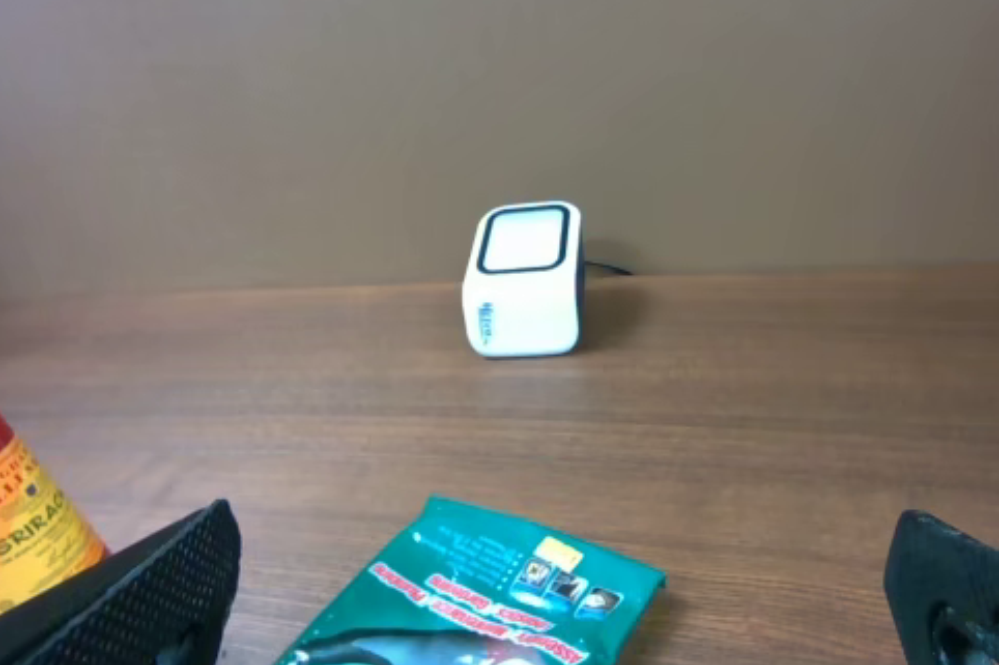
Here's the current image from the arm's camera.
Should the camera swing right or left to bring the bottle near [1, 537] toward the centre of the view?
left
A gripper heading camera-left to come level with the bottle near [1, 537] halts here. Which error is this, overshot or stopped short?
stopped short
